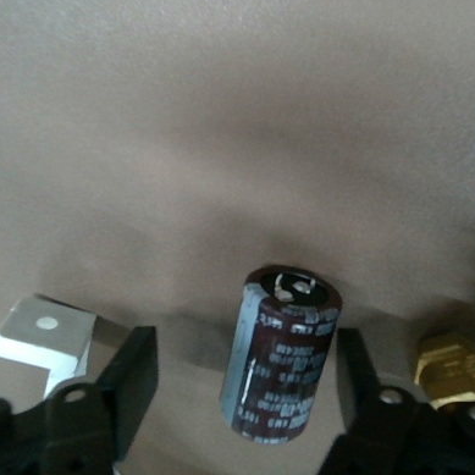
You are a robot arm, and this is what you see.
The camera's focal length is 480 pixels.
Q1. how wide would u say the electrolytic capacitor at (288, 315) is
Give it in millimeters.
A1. Approx. 28mm.

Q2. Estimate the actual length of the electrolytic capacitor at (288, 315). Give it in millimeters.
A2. Approx. 53mm.

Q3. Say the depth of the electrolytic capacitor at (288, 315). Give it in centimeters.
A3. Approx. 13.2cm.

